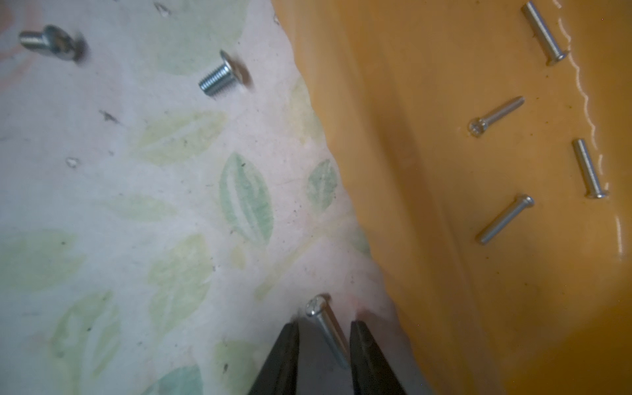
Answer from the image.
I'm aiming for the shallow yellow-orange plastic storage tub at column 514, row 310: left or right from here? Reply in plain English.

Relative to the end effector, the shallow yellow-orange plastic storage tub falls on the right.

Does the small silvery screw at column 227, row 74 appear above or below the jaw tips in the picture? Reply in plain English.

The small silvery screw at column 227, row 74 appears above the jaw tips in the picture.

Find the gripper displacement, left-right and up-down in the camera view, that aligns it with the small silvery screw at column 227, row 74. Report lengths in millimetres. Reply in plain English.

The alignment correction needed for the small silvery screw at column 227, row 74 in the end effector's frame is 37 mm to the left and 91 mm up.

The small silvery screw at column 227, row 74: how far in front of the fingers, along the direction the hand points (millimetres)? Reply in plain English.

The axial distance from the jaws to the small silvery screw at column 227, row 74 is 38 mm.

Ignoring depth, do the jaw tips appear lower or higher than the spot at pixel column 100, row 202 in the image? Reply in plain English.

In the image, the jaw tips appear lower than the spot at pixel column 100, row 202.

